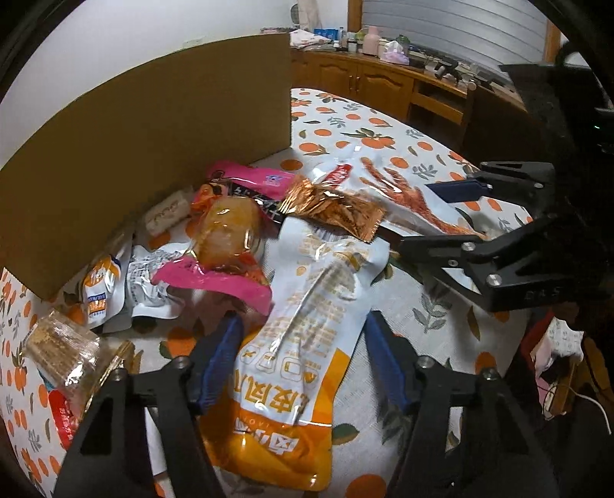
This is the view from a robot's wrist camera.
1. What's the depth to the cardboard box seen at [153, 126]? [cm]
11.9 centimetres
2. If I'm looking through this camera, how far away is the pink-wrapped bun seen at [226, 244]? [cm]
12.0 centimetres
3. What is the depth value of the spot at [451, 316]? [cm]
12.2 centimetres
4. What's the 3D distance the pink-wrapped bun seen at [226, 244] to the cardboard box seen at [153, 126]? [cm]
10.4 centimetres
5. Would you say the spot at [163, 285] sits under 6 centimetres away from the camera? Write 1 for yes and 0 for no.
0
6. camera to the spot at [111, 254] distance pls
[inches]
5.5 inches
